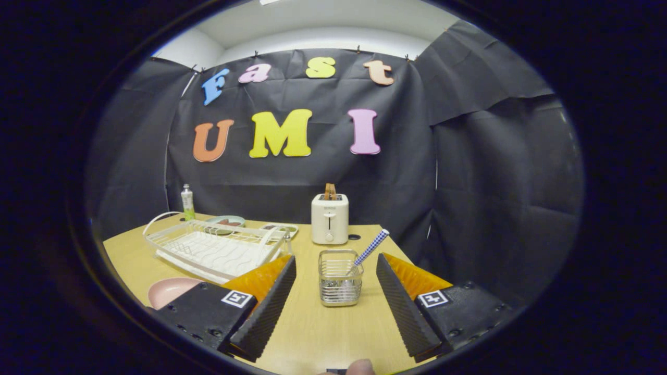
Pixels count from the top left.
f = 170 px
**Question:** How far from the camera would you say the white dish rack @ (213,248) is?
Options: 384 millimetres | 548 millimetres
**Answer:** 384 millimetres

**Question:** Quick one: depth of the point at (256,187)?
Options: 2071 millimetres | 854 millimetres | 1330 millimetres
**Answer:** 854 millimetres

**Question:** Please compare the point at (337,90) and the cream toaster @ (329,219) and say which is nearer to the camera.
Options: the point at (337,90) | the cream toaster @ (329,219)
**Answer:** the cream toaster @ (329,219)

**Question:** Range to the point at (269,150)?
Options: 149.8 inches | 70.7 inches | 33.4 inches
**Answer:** 33.4 inches

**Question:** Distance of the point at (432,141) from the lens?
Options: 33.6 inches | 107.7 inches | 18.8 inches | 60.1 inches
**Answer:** 33.6 inches

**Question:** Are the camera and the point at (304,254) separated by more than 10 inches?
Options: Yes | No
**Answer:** Yes

